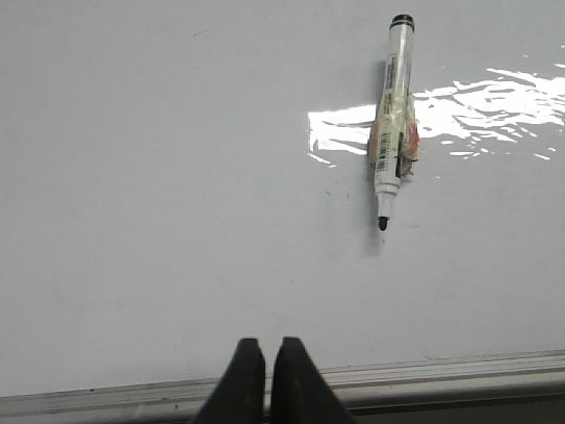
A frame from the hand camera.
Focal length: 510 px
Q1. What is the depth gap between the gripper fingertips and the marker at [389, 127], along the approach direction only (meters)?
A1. Estimated 0.204 m.

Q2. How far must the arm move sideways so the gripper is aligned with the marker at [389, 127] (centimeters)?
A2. Just about 7.4 cm to the right.

